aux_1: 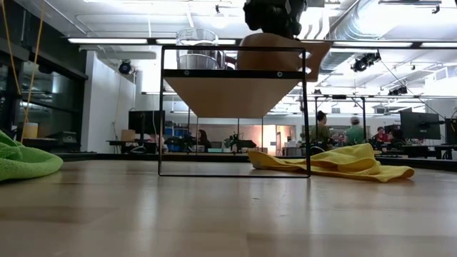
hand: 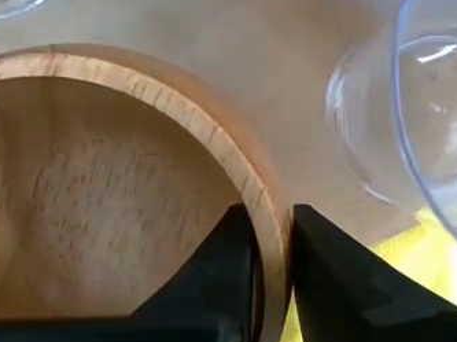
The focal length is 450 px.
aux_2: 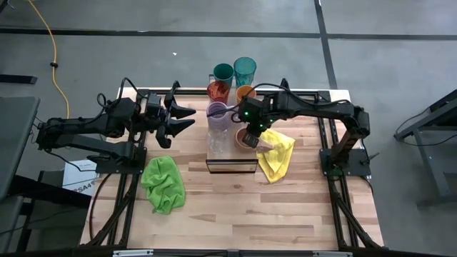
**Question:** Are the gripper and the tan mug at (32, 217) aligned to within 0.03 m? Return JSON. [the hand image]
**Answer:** {"answer": false}

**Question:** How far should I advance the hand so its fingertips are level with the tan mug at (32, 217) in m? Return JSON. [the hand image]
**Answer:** {"answer_m": 0.018}

